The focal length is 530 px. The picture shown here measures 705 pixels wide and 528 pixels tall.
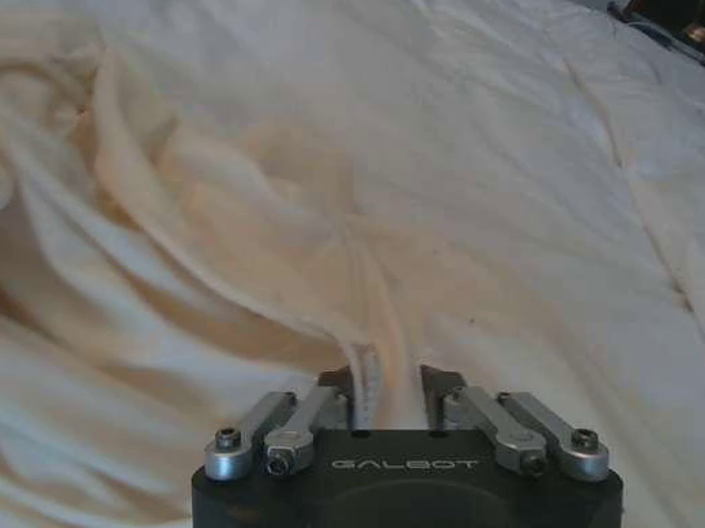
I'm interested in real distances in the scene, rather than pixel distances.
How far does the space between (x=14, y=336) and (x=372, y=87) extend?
0.425m

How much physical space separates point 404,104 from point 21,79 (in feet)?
1.176

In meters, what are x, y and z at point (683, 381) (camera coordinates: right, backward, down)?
(0.250, -0.396, 0.089)

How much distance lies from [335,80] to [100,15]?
0.210 m

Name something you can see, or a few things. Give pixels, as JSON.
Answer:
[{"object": "clothes", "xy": [206, 218]}]

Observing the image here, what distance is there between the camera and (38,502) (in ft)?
0.589

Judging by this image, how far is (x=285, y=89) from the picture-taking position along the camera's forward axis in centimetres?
47.9

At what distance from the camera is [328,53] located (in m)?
0.551

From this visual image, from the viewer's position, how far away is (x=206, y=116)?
0.409m

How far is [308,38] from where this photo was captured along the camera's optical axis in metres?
0.558

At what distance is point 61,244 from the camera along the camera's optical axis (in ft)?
0.697

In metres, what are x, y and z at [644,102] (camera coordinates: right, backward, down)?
(0.428, -0.769, -0.237)

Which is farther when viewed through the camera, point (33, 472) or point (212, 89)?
point (212, 89)

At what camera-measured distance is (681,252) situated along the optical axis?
1.676 feet

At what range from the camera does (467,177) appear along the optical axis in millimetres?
488

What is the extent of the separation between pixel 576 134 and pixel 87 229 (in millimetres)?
614

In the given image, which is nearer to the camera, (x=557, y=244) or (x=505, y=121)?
(x=557, y=244)
